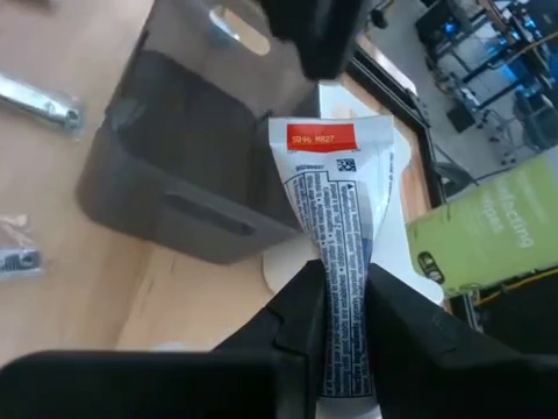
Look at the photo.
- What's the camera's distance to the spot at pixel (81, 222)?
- about 23 cm
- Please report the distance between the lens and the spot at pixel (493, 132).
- about 426 cm
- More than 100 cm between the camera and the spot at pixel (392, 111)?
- no
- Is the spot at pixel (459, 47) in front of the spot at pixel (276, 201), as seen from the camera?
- no
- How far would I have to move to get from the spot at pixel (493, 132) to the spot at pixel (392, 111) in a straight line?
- about 440 cm
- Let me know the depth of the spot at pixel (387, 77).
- about 64 cm
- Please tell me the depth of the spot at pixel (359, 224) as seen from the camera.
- about 9 cm
